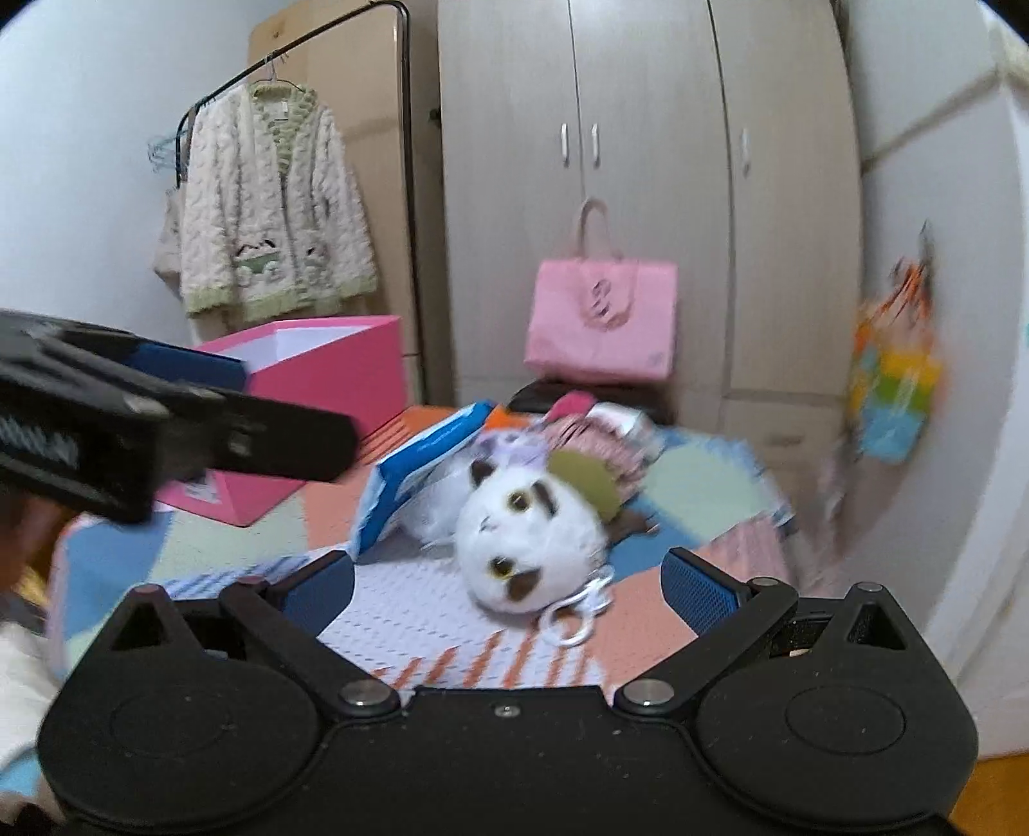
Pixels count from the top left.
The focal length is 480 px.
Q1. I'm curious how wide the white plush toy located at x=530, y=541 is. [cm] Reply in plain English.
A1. To grasp the white plush toy located at x=530, y=541, the gripper must open about 7.8 centimeters.

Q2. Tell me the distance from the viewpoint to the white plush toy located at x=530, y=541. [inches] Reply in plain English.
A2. The camera sees the white plush toy located at x=530, y=541 at a depth of 8.5 inches.

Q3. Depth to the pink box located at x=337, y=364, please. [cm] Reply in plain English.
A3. From the lens, the pink box located at x=337, y=364 is about 42.6 centimeters away.

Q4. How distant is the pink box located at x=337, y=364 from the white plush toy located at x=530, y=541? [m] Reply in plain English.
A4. Between the white plush toy located at x=530, y=541 and the pink box located at x=337, y=364, the distance is 0.295 meters.

